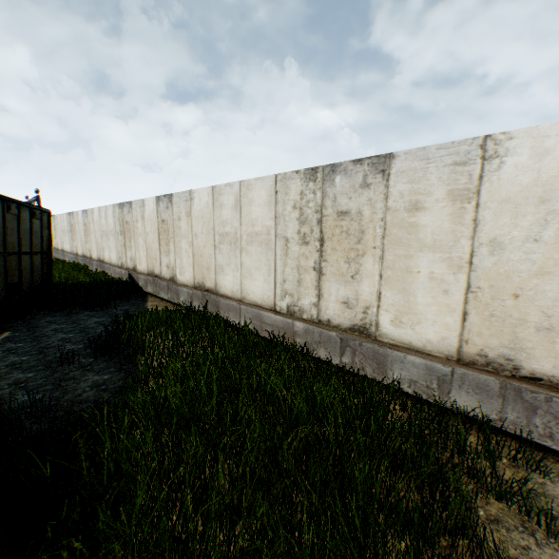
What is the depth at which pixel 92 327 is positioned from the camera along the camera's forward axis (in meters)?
8.15

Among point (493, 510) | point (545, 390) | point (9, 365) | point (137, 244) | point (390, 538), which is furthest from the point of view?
point (137, 244)

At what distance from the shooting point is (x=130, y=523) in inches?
91.1

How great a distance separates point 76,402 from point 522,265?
6.43m

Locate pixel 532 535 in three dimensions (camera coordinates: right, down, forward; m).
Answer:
(2.25, 2.28, 2.71)

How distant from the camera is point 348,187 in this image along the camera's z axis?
5.23 metres

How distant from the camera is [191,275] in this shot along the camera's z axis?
9.45m

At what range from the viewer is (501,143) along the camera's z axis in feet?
12.2

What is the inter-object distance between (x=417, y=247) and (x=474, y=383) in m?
1.99

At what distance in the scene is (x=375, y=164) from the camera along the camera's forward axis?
486 centimetres

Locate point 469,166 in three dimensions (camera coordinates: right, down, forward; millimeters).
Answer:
(2397, -1421, 3977)

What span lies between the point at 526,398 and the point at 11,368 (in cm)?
838

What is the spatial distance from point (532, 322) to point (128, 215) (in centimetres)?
1349

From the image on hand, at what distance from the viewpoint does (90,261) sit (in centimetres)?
1822

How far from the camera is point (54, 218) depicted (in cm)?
2558

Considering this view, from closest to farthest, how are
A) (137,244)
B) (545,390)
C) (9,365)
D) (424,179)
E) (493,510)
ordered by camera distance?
1. (493,510)
2. (545,390)
3. (424,179)
4. (9,365)
5. (137,244)

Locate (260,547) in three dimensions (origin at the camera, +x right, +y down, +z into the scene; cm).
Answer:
(-15, 200, 220)

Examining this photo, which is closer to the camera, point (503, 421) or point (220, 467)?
point (220, 467)

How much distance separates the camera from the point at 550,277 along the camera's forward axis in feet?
11.5

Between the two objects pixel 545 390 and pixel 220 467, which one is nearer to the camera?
pixel 220 467

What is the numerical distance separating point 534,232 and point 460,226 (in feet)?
2.49

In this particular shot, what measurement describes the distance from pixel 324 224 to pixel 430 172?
1.89m

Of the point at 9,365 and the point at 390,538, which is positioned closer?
the point at 390,538
